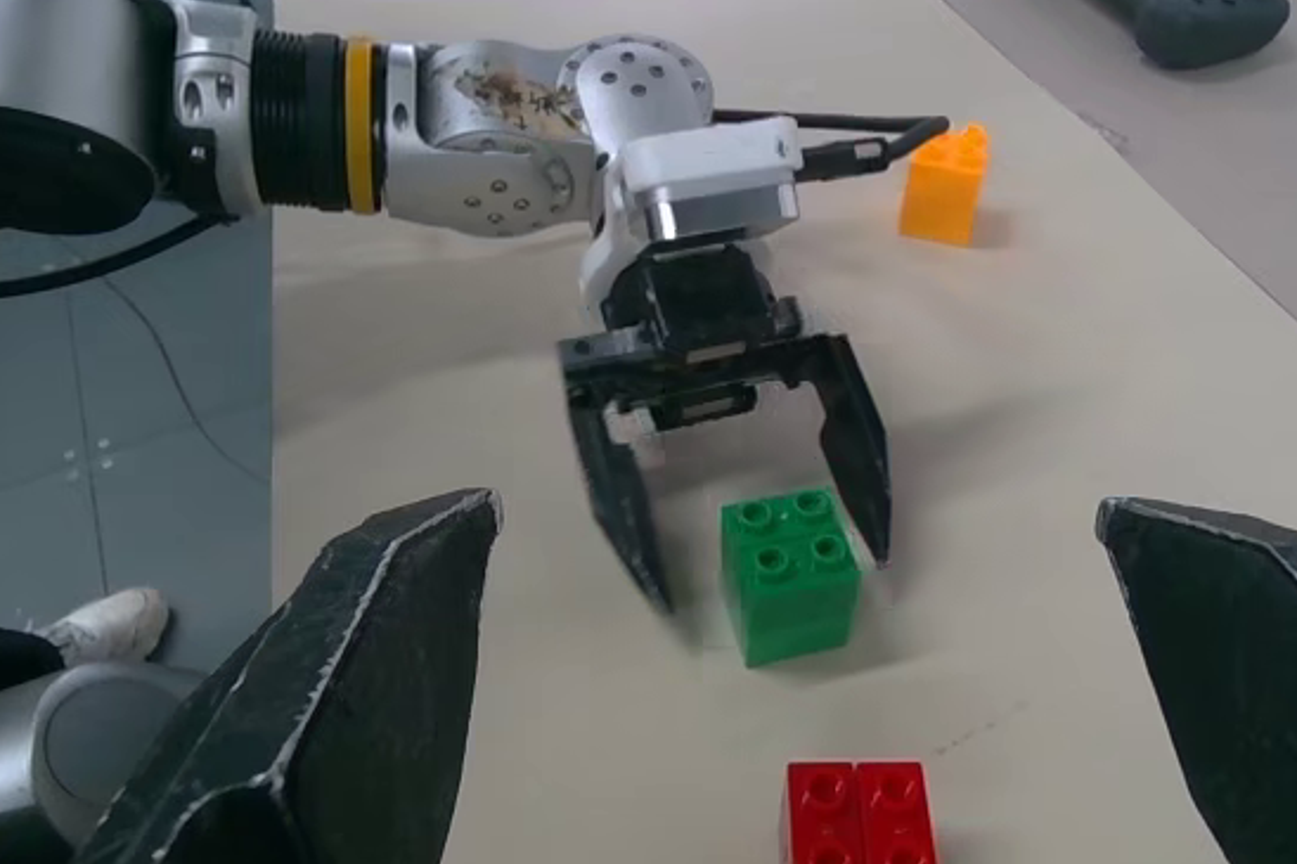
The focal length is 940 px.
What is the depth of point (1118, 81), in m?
0.504
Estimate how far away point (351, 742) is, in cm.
6.4
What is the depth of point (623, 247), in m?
0.268
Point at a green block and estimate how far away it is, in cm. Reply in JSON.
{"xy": [784, 555], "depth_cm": 24.1}
